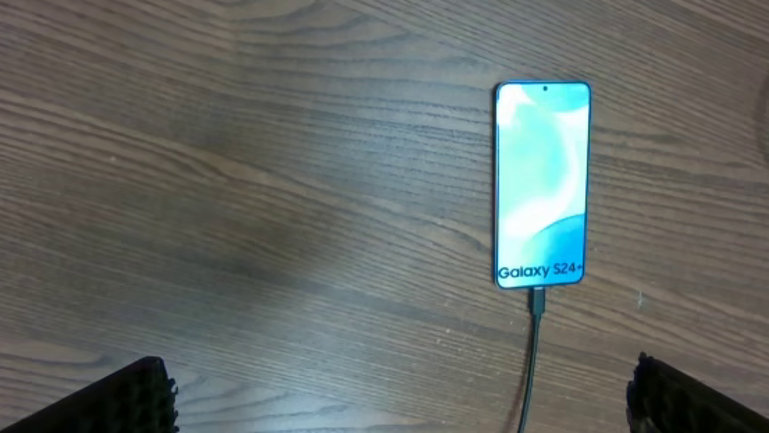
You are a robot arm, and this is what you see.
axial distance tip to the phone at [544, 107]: 27cm.
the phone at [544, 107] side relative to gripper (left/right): Right.
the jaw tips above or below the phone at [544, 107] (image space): Below.
